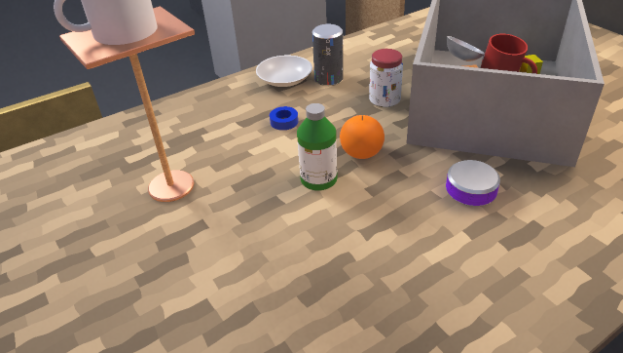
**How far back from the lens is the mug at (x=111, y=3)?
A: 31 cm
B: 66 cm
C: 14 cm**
B

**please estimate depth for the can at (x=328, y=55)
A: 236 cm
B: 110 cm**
B

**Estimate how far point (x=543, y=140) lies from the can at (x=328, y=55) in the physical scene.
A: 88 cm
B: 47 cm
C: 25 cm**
B

